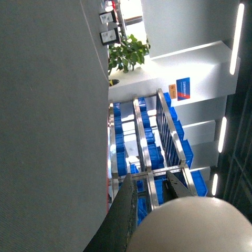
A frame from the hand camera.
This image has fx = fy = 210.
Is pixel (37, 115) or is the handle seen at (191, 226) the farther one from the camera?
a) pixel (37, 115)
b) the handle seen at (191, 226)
a)

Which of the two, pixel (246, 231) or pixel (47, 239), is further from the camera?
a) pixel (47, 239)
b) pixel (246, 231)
a)

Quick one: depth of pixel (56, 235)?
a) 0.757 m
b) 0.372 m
b)

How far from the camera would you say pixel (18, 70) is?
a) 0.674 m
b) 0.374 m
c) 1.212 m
b)

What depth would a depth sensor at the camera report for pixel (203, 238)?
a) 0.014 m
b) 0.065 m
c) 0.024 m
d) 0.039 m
b)

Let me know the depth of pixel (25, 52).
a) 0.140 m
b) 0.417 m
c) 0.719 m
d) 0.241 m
b)

